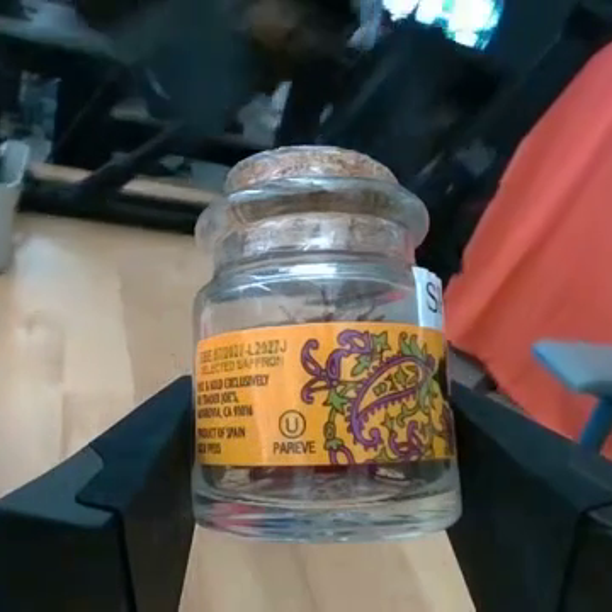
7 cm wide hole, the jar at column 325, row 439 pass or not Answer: Yes
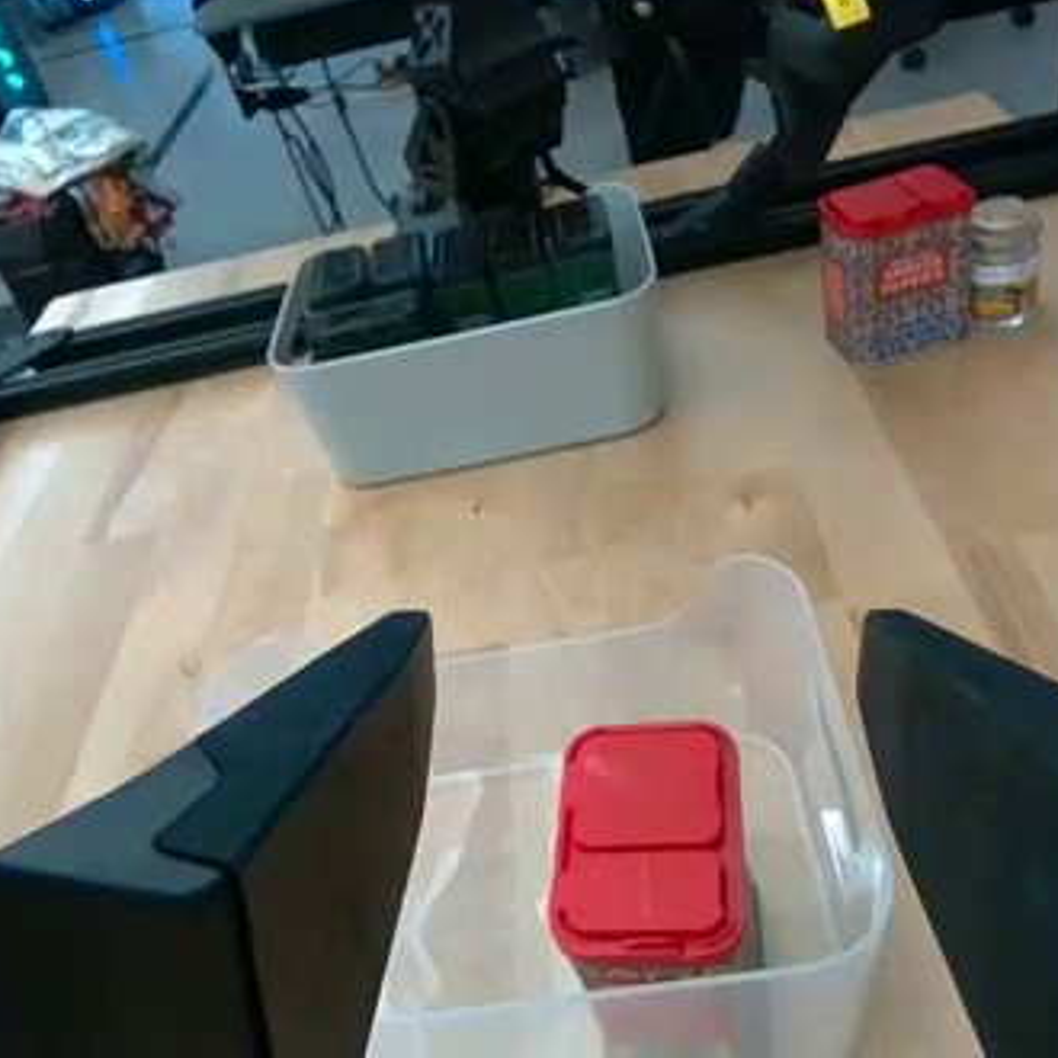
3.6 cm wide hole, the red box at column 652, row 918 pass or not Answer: No
